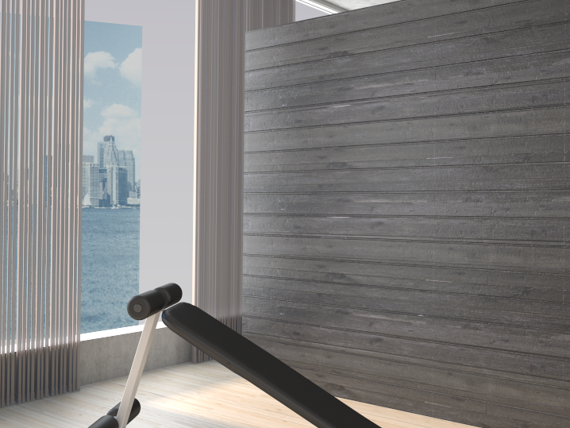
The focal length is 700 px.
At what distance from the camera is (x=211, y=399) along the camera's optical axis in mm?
3828

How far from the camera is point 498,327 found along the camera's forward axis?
135 inches

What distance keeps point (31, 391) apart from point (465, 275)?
2.33 meters

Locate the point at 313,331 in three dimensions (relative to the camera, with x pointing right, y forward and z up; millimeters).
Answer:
(159, 4051, -671)

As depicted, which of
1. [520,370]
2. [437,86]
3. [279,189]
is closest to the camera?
[520,370]

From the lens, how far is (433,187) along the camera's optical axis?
3.62 metres

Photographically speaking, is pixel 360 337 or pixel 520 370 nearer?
pixel 520 370

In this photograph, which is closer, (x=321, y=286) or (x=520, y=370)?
(x=520, y=370)

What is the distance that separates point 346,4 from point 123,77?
93.8 ft

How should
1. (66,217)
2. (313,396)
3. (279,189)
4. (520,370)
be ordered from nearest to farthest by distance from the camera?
1. (313,396)
2. (520,370)
3. (66,217)
4. (279,189)

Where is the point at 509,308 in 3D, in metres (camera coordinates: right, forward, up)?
(1.05, 3.39, -0.44)

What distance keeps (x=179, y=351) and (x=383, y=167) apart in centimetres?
192

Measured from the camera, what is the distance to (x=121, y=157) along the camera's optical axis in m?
32.9

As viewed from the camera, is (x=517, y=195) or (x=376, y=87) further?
(x=376, y=87)

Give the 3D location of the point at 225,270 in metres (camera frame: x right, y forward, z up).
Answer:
(-0.42, 4.93, -0.40)

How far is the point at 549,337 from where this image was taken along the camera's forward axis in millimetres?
3279

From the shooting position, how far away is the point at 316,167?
404 centimetres

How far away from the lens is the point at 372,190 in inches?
151

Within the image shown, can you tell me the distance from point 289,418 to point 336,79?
1841mm

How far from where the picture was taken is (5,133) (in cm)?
355

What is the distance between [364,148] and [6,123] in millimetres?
1896

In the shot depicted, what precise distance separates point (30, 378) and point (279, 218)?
1657 millimetres

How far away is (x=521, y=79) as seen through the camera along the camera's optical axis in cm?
335
